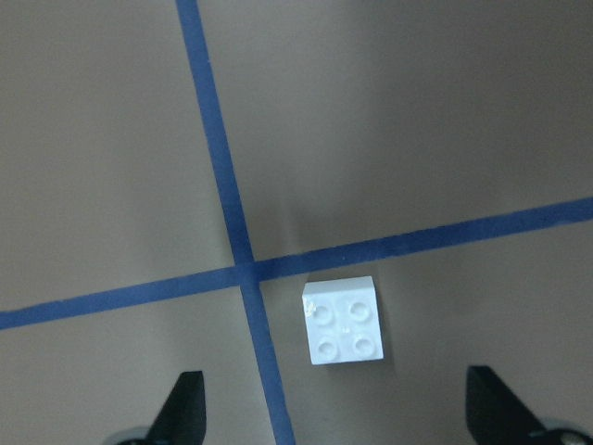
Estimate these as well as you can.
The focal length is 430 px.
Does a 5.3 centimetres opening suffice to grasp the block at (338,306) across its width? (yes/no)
Yes
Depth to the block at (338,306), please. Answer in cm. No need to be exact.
18 centimetres
